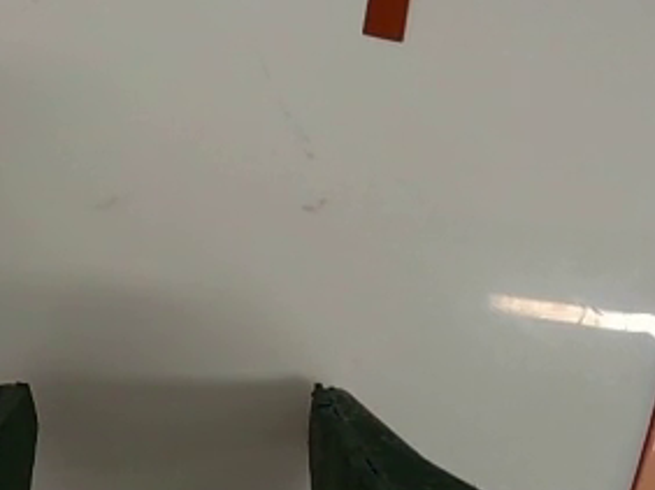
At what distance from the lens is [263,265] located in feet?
0.484

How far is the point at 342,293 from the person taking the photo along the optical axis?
14.9cm

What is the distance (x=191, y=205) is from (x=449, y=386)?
5.1cm

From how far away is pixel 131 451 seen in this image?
148 millimetres

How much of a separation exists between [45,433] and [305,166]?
62 millimetres

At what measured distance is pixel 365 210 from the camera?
14.9cm

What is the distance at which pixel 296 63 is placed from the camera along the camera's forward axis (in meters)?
0.151

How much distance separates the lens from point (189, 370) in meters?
0.147

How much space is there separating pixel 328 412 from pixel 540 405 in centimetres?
4.0

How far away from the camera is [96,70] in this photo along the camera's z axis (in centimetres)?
14.6

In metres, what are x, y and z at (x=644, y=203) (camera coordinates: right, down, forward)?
(0.051, -0.007, 0.155)

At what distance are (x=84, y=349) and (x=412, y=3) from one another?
0.259ft

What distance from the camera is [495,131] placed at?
153 mm

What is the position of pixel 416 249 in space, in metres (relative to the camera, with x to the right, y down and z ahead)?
(0.014, 0.001, 0.150)

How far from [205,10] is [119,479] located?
0.080 m

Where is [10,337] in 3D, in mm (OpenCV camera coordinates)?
(-52, 15, 144)

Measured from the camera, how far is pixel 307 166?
14.9cm

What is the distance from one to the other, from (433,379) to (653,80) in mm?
62
